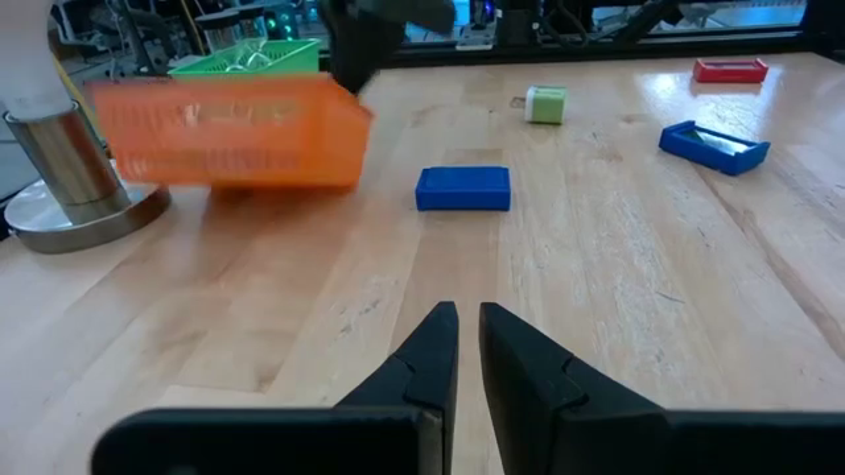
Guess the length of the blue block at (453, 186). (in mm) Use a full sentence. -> Lengthwise, the blue block at (453, 186) comes in at around 60 millimeters.
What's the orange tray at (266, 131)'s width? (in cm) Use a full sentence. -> Edge to edge, the orange tray at (266, 131) spans 6.3 centimeters.
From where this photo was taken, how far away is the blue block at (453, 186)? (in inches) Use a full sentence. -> In camera coordinates, the blue block at (453, 186) has a depth of 11.0 inches.
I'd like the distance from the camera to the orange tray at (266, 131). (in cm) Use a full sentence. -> In this image, the depth of the orange tray at (266, 131) is roughly 24.7 centimeters.
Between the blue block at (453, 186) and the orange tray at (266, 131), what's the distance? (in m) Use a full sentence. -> The vector from the blue block at (453, 186) to the orange tray at (266, 131) has a length of 0.119 meters.
